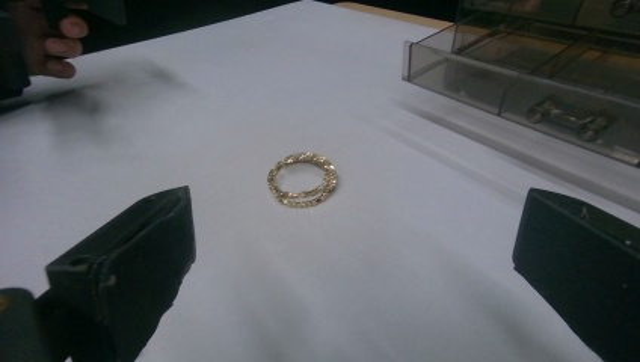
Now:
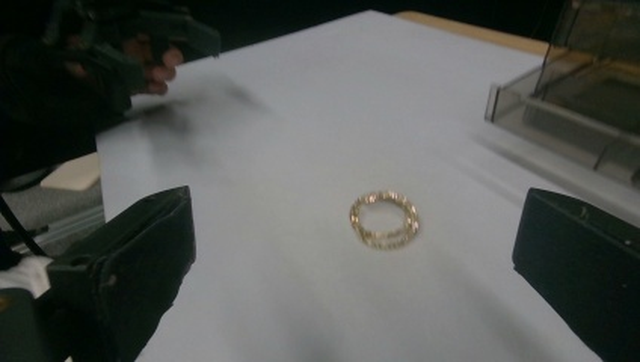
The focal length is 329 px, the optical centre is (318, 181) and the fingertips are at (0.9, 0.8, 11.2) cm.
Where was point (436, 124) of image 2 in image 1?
[360, 92]
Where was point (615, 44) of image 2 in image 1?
[519, 7]
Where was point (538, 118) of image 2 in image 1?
[456, 79]
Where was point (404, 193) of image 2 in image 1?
[323, 154]
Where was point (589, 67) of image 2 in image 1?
[498, 34]
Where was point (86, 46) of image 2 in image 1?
out of view
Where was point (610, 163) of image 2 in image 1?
[511, 106]
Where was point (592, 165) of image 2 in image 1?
[496, 111]
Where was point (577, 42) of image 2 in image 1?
[483, 4]
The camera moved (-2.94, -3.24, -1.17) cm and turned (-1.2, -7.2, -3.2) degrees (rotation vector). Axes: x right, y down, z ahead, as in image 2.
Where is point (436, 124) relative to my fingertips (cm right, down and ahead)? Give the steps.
In image 1: (360, 92)
Lens distortion: small
Without the rotation = (360, 92) rotated by (1.2, 7.2, 3.2) degrees = (409, 86)
Shift in y = 86 − 124 = -38 px
Pixels from centre = 86 − 181 = -95 px
Depth = (focal length × move down − pixels from centre × move ahead) ÷ shift = (329 × (-3.24) − (-95) × (-1.17)) ÷ (-38) = (-1065.96 − 111.15) ÷ (-38) = -1177.11 ÷ (-38) = 31.0 cm
Right of the camera ≈ 11.3 cm
Down from the camera ≈ -5.5 cm
Offset = (right, down, depth) − fingertips = (11.3, -5.5, 31.0) − (0.9, 0.8, 11.2) = (10.4, -6.3, 19.8) cm
If I closed now, would that point be between the fingertips? no
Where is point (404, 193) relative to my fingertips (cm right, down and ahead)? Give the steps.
In image 1: (323, 154)
Lens distortion: small
Without the rotation = (323, 154) rotated by (1.2, 7.2, 3.2) degrees = (366, 148)
Shift in y = 148 − 193 = -45 px
Pixels from centre = 148 − 181 = -33 px
Depth = (focal length × move down − pixels from centre × move ahead) ÷ shift = (329 × (-3.24) − (-33) × (-1.17)) ÷ (-45) = (-1065.96 − 38.61) ÷ (-45) = -1104.57 ÷ (-45) = 24.5 cm
Right of the camera = (x − centre x) × depth ÷ focal length = (404 − 318) × 24.5 ÷ 329 = 6.4 cm
Down from the camera = (y − centre y) × depth ÷ focal length = (193 − 181) × 24.5 ÷ 329 = 0.9 cm
Offset = (right, down, depth) − fingertips = (6.4, 0.9, 24.5) − (0.9, 0.8, 11.2) = (5.5, 0.1, 13.3) cm
If I closed now, would that point be between the fingertips? no
